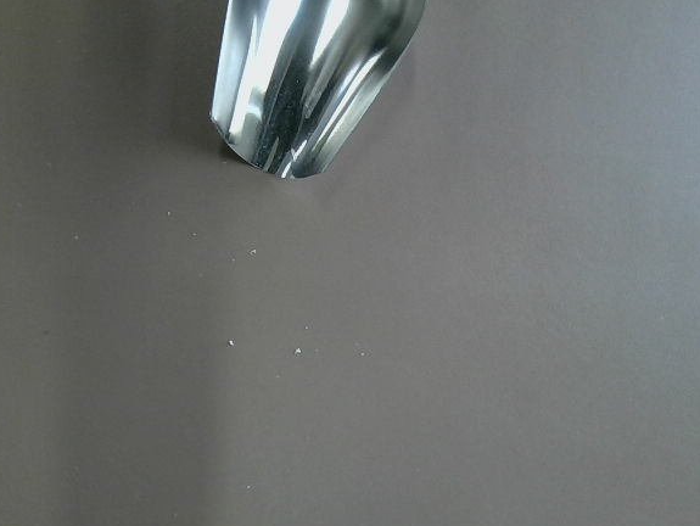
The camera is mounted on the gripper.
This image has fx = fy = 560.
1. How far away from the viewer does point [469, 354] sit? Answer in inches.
13.4 in.
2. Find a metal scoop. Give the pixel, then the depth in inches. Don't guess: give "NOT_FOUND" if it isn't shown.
[311, 70], 12.4 in
